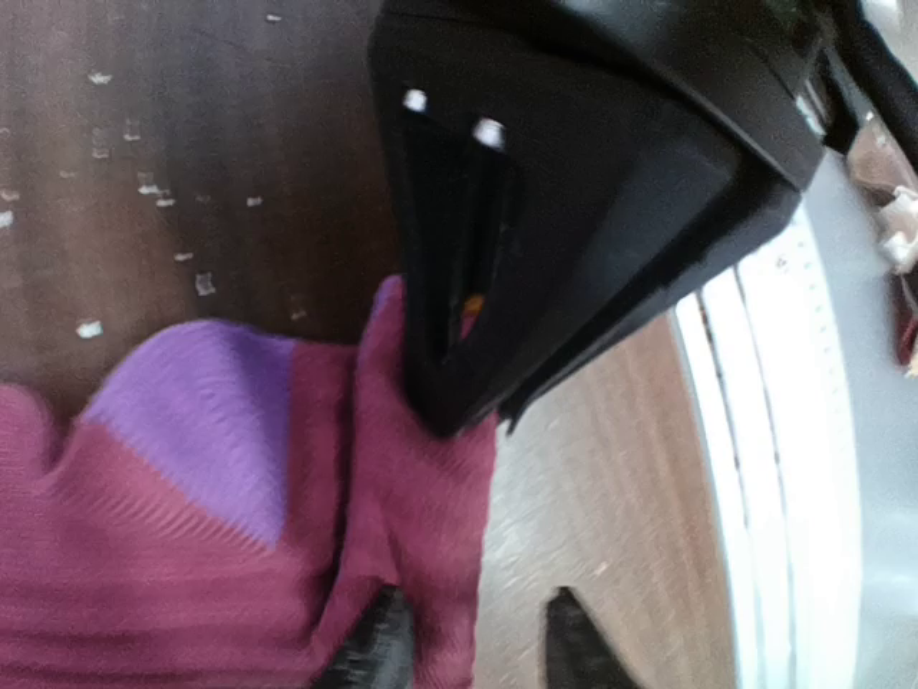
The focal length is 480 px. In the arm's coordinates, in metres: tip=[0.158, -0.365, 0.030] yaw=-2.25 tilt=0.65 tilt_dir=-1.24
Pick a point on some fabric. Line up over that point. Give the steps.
Fabric: at (205, 537)
Spot straight below the gripper: (467, 601)
Gap right in the image ≈ -0.056 m
Gap up in the image ≈ 0.014 m
Image right, in the arm's axes = (cos(yaw), sin(yaw)) = (cos(-2.25), sin(-2.25)) = (-0.628, -0.778)
Image up, in the arm's axes = (-sin(yaw), cos(yaw)) = (0.778, -0.628)
Move = gap right × image right + gap up × image up = -0.056 × (-0.628, -0.778) + 0.014 × (0.778, -0.628) = (0.046, 0.035) m
Goal = tip + move = (0.158, -0.365) + (0.046, 0.035) = (0.204, -0.330) m
Distance to move = √(0.046² + 0.035²) = 0.058 m
Lined up before the move (within 0.02 m)? 0.058 ≥ 0.02, so no
